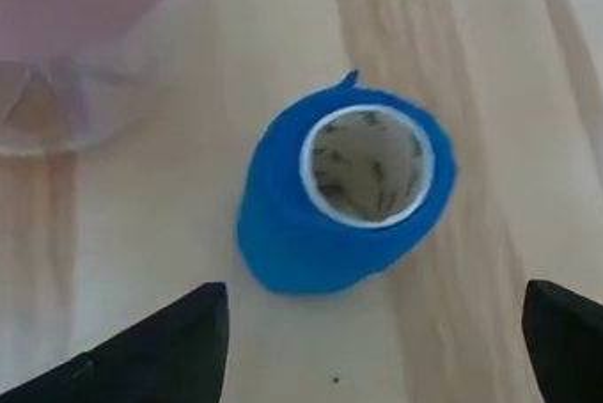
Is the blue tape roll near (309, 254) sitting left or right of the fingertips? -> left
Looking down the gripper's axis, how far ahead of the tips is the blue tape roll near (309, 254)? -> 2.7 centimetres
